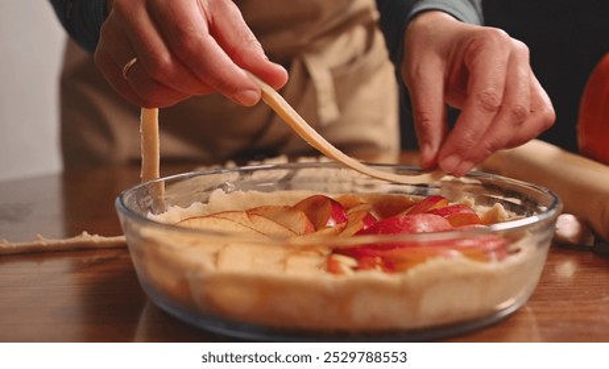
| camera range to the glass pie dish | 68.7 centimetres |
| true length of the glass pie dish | 24.1 centimetres |
